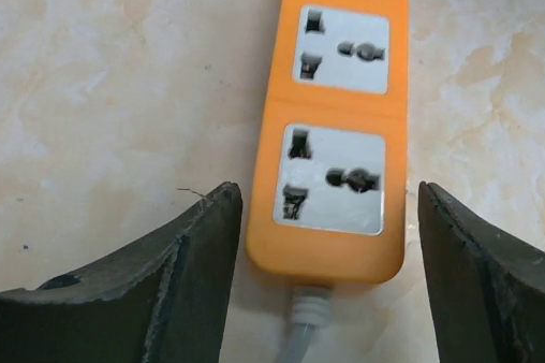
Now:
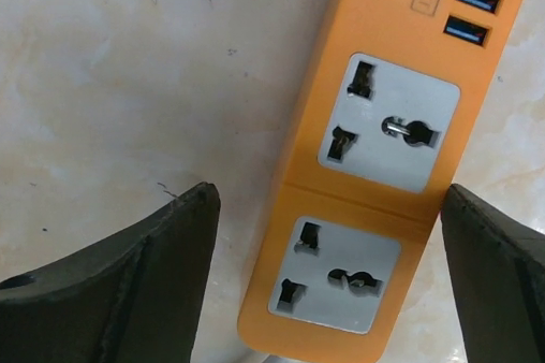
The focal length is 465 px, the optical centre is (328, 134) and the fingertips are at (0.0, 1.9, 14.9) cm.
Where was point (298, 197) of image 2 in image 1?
[282, 108]
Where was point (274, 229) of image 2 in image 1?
[265, 138]
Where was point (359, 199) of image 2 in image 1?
[336, 104]
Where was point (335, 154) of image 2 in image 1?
[306, 75]
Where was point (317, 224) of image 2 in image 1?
[304, 131]
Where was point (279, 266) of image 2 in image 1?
[277, 173]
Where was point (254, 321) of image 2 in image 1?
[262, 235]
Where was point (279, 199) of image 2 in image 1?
[266, 114]
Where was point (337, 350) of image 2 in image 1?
[355, 257]
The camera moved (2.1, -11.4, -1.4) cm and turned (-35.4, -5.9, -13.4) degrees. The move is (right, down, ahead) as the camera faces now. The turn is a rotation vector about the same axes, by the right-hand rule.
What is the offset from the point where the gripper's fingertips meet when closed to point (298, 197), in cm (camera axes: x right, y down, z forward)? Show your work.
Same point in image 1: (282, 108)
Lens distortion: small
With the camera's turn undone = (282, 108) rotated by (35.4, 5.9, 13.4) degrees = (375, -241)
Disparity in y = -241 - 197 = -438 px
Pixels from centre = -241 - 134 = -375 px
Depth = (focal length × move down - pixels from centre × move ahead) / disparity = (465 × (-11.4) - (-375) × (-1.4)) / (-438) = (-5301 - 525) / (-438) = -5826 / (-438) = 13.3 cm
Right of the camera = (x - centre x) × depth / focal length = (298 - 328) × 13.3 / 465 = -0.9 cm
Down from the camera = (y - centre y) × depth / focal length = (197 - 134) × 13.3 / 465 = 1.8 cm
Offset = (right, down, depth) - fingertips = (-0.9, 1.8, 13.3) - (0.0, 1.9, 14.9) = (-0.9, -0.1, -1.6) cm
Would closing now pinch that exact spot? maybe
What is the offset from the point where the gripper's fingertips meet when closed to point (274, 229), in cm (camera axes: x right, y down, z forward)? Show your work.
Same point in image 1: (265, 138)
Lens distortion: small
With the camera's turn undone = (265, 138) rotated by (35.4, 5.9, 13.4) degrees = (346, -200)
Disparity in y = -200 - 229 = -429 px
Pixels from centre = -200 - 134 = -334 px
Depth = (focal length × move down - pixels from centre × move ahead) / disparity = (465 × (-11.4) - (-334) × (-1.4)) / (-429) = (-5301 - 467.6) / (-429) = -5768.6 / (-429) = 13.4 cm
Right of the camera = (x - centre x) × depth / focal length = (274 - 328) × 13.4 / 465 = -1.6 cm
Down from the camera = (y - centre y) × depth / focal length = (229 - 134) × 13.4 / 465 = 2.7 cm
Offset = (right, down, depth) - fingertips = (-1.6, 2.7, 13.4) - (0.0, 1.9, 14.9) = (-1.6, 0.8, -1.5) cm
Would closing now pinch that exact spot? yes
